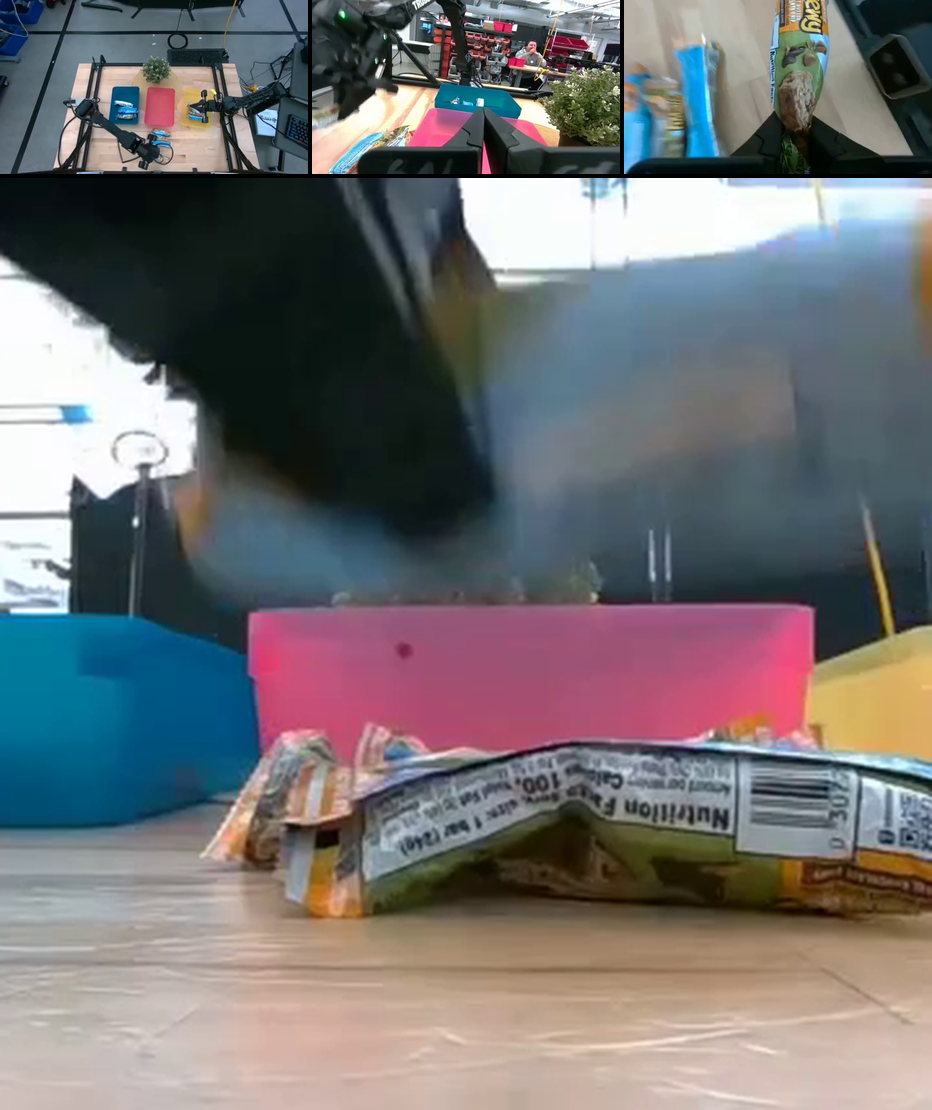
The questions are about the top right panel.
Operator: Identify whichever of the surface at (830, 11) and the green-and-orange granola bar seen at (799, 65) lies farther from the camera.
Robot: the surface at (830, 11)
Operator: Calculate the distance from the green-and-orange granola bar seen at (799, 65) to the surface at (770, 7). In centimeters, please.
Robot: about 12.3 centimeters
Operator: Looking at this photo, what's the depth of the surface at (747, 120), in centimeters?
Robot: about 15.9 centimeters
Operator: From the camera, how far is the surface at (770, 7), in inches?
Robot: about 7.2 inches
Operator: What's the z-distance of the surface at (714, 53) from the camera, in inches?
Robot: about 6.4 inches
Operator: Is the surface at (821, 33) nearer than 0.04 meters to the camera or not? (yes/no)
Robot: no
